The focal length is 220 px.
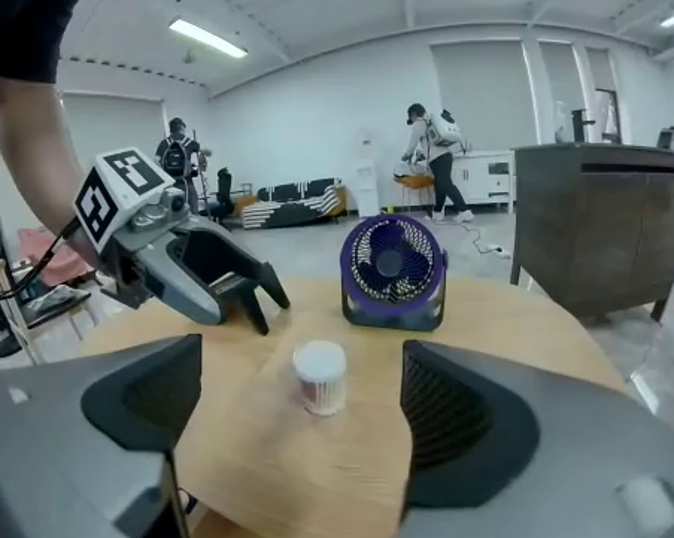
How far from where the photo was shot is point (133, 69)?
1636 millimetres

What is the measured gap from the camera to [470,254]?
66.20 inches

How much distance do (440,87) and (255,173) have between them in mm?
3350

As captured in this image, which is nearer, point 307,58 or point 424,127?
point 424,127

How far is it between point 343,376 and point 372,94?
3.668 metres

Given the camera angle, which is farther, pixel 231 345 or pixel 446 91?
pixel 446 91

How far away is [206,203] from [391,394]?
3874mm

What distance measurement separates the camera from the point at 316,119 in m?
3.062

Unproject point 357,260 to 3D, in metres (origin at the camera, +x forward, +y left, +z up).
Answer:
(0.355, -0.032, 0.014)

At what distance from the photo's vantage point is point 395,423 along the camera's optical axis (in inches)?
9.09

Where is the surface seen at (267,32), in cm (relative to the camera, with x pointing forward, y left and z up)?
(190.9, 81.0, 312.2)

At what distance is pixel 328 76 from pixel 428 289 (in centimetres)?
381.2

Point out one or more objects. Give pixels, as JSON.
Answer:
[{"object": "dark cabinet", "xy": [604, 222]}]

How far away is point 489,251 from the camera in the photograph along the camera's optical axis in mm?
1653

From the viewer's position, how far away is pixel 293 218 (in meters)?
3.156

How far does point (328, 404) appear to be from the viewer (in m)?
0.239

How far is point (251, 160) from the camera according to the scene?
3.583 metres

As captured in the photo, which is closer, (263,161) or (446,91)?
(446,91)
